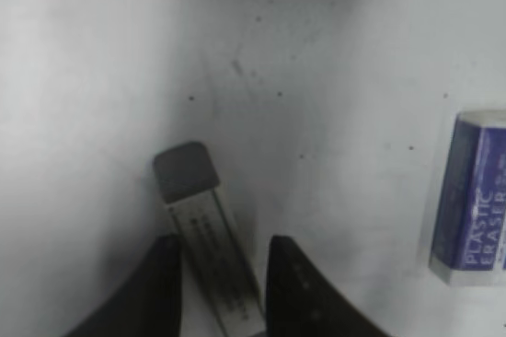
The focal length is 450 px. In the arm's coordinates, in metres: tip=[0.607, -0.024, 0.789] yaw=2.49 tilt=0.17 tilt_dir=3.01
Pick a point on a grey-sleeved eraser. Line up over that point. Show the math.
Grey-sleeved eraser: pixel (210, 252)
Spot straight below the gripper: (220, 265)
Gap right in the image ≈ -0.003 m
Gap up in the image ≈ 0.004 m
Image right, in the arm's axes = (cos(yaw), sin(yaw)) = (cos(2.49), sin(2.49)) = (-0.795, 0.606)
Image up, in the arm's axes = (-sin(yaw), cos(yaw)) = (-0.606, -0.795)
Move = gap right · image right + gap up · image up = -0.003 · (-0.795, 0.606) + 0.004 · (-0.606, -0.795) = (0.000, -0.005) m
Target = tip + move = (0.607, -0.024) + (0.000, -0.005) = (0.607, -0.029) m
Distance to move = √(0.000² + (-0.005)²) = 0.005 m
Lined up to begin with (within 0.02 m)? 0.005 < 0.02, so yes
